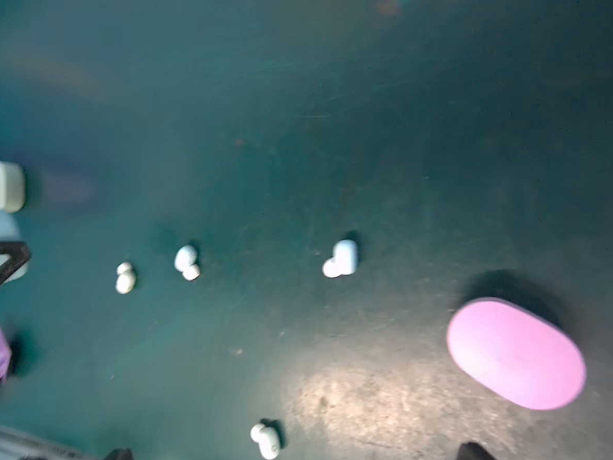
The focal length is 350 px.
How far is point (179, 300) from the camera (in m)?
0.32
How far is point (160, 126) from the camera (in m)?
0.32
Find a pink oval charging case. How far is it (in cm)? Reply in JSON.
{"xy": [507, 348], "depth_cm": 16.9}
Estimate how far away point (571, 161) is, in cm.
17.2
